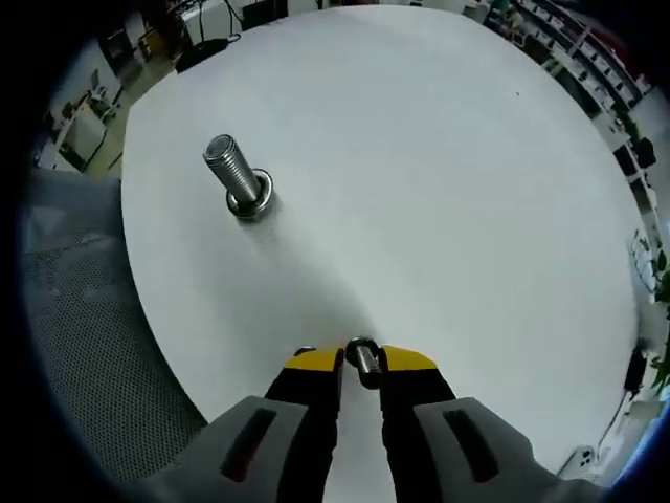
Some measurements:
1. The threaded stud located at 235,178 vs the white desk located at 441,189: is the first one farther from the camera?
no
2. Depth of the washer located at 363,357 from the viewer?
107 mm
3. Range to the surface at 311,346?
133 mm
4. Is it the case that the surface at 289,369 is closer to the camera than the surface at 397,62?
yes
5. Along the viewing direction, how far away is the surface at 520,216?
170 mm
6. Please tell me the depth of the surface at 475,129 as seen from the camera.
193 mm
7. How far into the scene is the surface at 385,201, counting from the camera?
161 mm
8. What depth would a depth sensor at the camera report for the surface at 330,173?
164 mm
